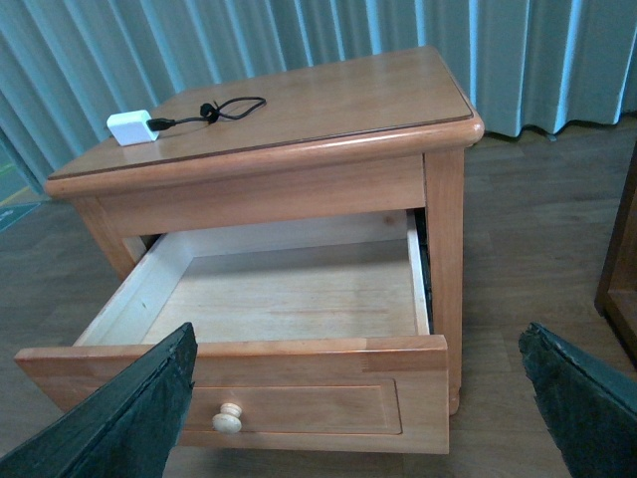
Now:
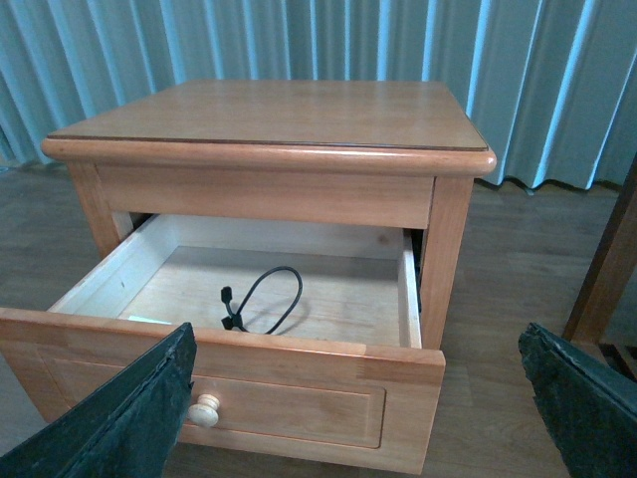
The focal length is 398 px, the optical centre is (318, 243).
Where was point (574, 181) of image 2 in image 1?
[600, 118]
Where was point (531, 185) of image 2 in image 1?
[553, 130]
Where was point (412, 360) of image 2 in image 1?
[413, 349]
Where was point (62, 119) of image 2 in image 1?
[77, 147]
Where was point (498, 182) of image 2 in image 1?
[515, 134]
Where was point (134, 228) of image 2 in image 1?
[147, 249]
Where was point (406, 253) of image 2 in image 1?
[410, 233]
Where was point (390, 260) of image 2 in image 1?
[399, 240]
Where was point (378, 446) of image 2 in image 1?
[401, 432]
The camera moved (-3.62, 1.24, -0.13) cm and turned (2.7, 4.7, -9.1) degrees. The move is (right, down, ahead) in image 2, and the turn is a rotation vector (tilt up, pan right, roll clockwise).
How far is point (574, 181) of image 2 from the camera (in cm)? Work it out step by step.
Same point in image 1: (600, 118)
Lens distortion: small
Without the rotation = (600, 118) rotated by (-2.7, -4.7, 9.1) degrees = (564, 185)
Disparity in x = 564 - 574 = -10 px
Pixels from centre = 564 - 318 = 246 px
Depth = (focal length * move right - pixels from centre * move ahead) / disparity = (398 * (-3.62) - 246 * (-0.13)) / (-10) = (-1440.76 - (-31.98)) / (-10) = -1408.78 / (-10) = 140.9 cm
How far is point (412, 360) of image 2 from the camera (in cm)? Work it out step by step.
Same point in image 1: (413, 349)
Lens distortion: small
Without the rotation = (413, 349) rotated by (-2.7, -4.7, 9.1) degrees = (361, 379)
Disparity in x = 361 - 412 = -51 px
Pixels from centre = 361 - 318 = 43 px
Depth = (focal length * move right - pixels from centre * move ahead) / disparity = (398 * (-3.62) - 43 * (-0.13)) / (-51) = (-1440.76 - (-5.59)) / (-51) = -1435.17 / (-51) = 28.1 cm
